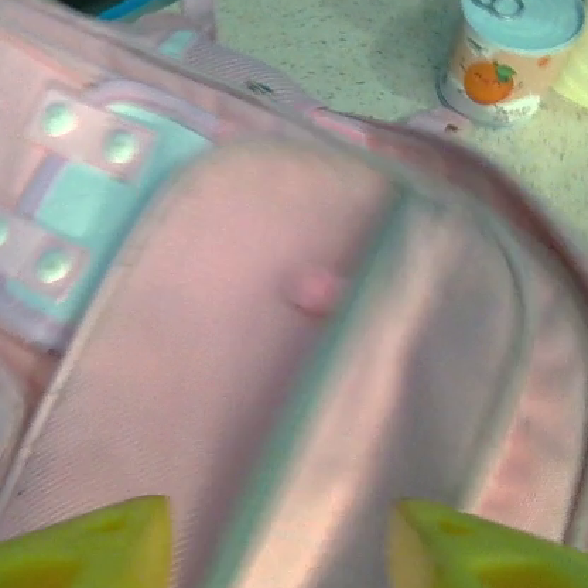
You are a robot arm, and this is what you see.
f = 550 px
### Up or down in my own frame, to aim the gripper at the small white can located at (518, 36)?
Up.

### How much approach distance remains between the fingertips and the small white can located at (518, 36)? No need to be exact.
31 cm.

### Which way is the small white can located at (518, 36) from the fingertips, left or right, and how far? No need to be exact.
14 cm to the right.

